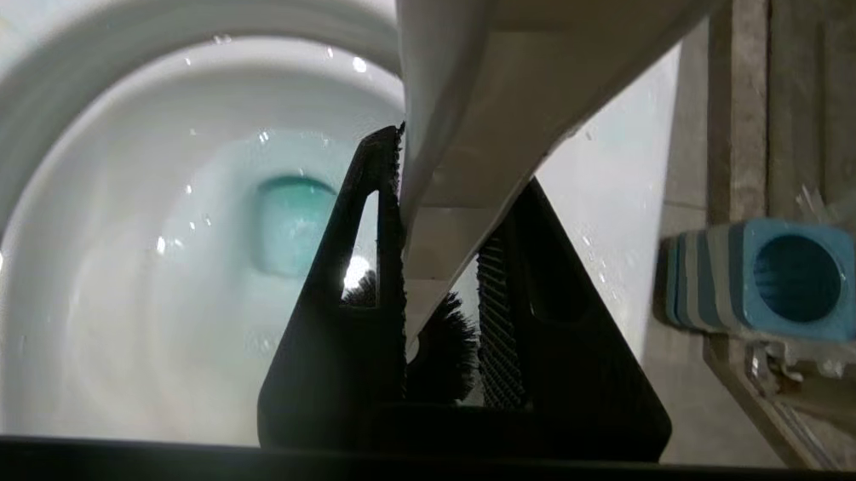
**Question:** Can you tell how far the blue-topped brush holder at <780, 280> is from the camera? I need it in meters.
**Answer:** roughly 0.49m

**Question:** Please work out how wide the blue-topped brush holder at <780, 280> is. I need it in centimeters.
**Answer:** roughly 10cm

